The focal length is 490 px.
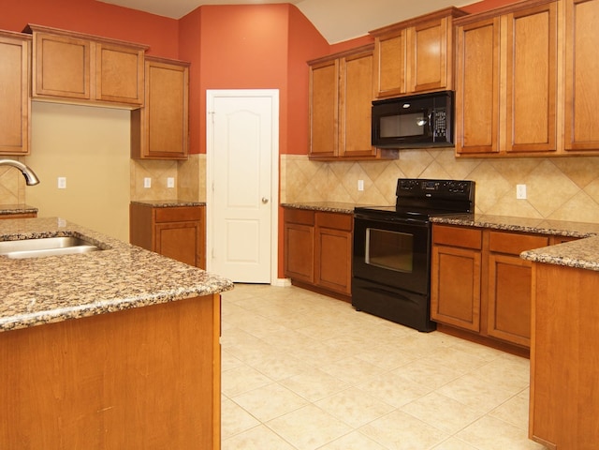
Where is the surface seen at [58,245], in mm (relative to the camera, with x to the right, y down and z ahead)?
(-1197, 100, 2434)

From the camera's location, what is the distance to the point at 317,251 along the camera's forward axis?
4.67 m

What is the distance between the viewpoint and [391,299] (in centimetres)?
387

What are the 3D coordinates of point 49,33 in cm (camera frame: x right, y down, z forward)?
(-218, -167, 427)

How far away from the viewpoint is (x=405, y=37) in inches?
156

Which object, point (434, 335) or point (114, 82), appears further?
point (114, 82)

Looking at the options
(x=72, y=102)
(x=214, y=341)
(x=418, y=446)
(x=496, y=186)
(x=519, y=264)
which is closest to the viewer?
(x=214, y=341)

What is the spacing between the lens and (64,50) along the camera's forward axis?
4.36 meters

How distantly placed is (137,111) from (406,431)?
4.09m

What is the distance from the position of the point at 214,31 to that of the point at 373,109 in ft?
6.24

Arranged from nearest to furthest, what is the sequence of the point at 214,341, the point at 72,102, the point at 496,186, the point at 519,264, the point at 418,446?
the point at 214,341 → the point at 418,446 → the point at 519,264 → the point at 496,186 → the point at 72,102

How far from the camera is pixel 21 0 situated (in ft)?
14.6

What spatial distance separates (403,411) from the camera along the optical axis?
2.42m

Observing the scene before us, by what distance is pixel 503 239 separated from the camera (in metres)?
3.15

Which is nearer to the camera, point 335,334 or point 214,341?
point 214,341

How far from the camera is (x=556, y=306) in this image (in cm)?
190

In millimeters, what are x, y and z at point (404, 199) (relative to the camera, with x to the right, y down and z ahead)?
(955, -233, 4445)

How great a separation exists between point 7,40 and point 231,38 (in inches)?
78.4

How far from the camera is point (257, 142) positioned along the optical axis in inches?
199

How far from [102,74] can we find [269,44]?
5.37 ft

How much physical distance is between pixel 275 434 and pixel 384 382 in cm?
82

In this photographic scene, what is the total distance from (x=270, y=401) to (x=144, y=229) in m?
2.95

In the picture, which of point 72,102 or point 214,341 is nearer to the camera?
point 214,341
